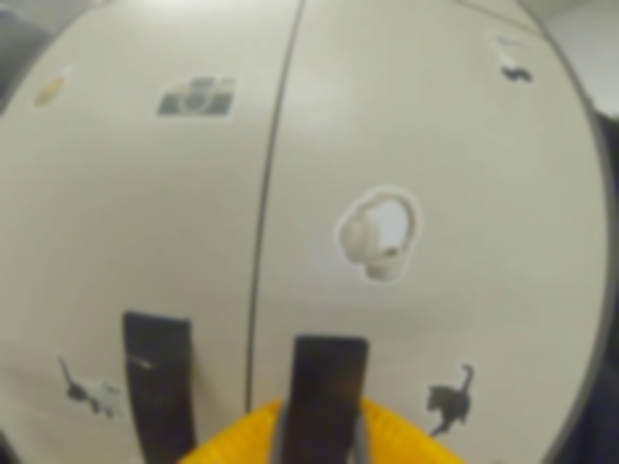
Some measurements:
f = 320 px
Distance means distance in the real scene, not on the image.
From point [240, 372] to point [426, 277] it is 11.2 cm.
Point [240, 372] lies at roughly 14.0 cm from the camera.
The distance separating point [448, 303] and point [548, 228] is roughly 9.6 cm.
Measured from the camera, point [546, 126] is 17.4 cm away.
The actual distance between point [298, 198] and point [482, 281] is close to 11.3 cm.
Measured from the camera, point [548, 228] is 16.1 cm away.
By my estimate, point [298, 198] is 15.4 cm from the camera.
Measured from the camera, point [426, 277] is 15.2 cm away.
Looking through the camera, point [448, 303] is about 15.0 cm away.
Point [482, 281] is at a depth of 15.3 cm.
